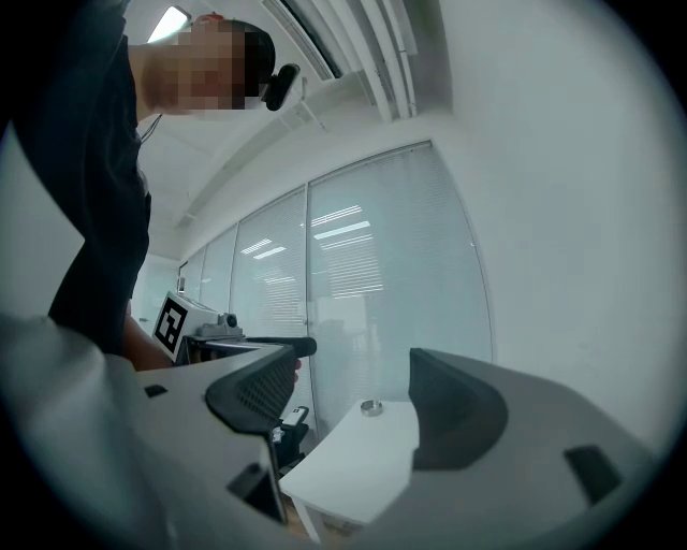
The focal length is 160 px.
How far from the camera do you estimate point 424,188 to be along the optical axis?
0.904 meters

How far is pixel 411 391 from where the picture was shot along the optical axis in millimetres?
81

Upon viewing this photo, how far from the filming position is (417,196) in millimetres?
917

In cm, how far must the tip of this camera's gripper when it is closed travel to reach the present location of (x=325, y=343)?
97.9

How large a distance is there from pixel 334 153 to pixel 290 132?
43.93 inches

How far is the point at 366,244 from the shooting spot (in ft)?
3.278

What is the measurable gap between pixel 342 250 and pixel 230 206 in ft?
6.791

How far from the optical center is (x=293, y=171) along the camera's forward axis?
1.459 meters

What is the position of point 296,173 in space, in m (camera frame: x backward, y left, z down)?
(-1.429, 0.499, -0.959)

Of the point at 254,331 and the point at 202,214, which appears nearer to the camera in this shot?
the point at 254,331

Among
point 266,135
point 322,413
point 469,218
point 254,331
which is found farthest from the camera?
point 266,135

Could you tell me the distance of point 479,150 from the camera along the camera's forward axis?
73.1 centimetres

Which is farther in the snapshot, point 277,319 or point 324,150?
point 324,150

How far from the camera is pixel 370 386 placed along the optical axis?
2.677 ft

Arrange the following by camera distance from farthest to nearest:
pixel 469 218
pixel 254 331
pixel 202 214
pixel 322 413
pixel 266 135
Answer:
pixel 202 214 > pixel 266 135 > pixel 254 331 > pixel 322 413 > pixel 469 218

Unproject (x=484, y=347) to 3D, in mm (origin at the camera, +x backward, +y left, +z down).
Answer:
(-616, -680, 382)

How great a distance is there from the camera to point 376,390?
79.9 cm

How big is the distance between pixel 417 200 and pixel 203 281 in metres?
2.880

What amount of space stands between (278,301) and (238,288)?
2.112 ft

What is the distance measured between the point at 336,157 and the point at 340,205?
0.519 meters

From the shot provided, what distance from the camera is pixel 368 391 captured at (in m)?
0.813

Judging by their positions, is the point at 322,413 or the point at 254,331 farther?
the point at 254,331

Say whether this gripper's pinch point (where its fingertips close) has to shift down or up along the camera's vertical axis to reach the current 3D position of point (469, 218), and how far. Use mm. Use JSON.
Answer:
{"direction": "up", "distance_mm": 335}

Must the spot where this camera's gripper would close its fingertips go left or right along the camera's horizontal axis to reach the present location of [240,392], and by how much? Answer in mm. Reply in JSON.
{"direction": "left", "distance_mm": 31}

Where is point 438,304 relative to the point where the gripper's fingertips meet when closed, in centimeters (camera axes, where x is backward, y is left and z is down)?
(-65.8, -47.7, 12.3)

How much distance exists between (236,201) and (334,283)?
1.991 meters

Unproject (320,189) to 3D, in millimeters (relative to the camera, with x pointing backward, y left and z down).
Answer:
(-1269, 225, -677)
